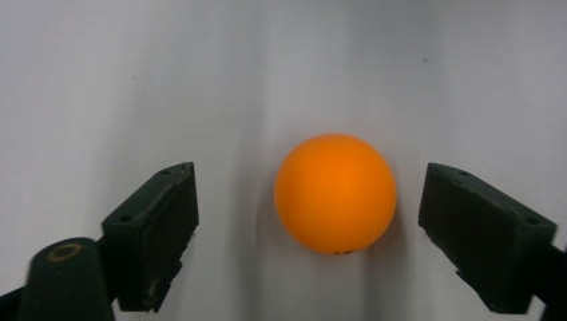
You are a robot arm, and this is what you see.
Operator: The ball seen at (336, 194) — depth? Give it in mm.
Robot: The ball seen at (336, 194) sits about 83 millimetres away.
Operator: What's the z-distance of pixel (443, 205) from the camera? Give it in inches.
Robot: Depth: 3.3 inches.
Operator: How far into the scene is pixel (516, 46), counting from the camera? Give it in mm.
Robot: Its depth is about 128 millimetres.
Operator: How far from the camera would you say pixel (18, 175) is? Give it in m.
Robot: That's 0.138 metres.
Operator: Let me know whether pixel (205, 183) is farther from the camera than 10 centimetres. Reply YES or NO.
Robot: YES
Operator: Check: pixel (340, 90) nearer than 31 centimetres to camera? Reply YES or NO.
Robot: YES
